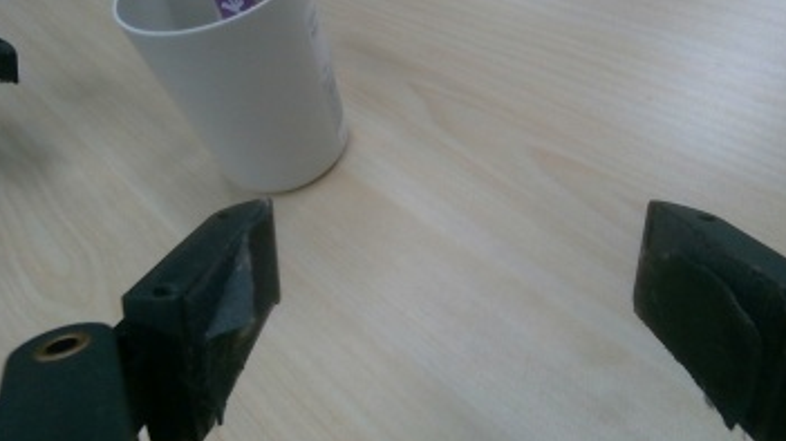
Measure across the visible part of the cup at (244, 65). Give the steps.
Real span ≈ 6.9 cm
Edges: (165, 89), (326, 42)
Span in pixels = √((326 - 165)² + (89 - 42)²) = 168 px
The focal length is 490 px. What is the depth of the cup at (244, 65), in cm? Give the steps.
Depth = focal length · real span / span in pixels = 490 · 6.9 / 168 = 20.1 cm
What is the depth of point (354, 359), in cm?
18.7
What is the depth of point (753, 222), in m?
0.200
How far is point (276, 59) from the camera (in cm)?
19.0
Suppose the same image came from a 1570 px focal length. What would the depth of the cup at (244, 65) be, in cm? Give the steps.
Depth = focal length · real span / span in pixels = 1570 · 6.9 / 168 = 64.5 cm
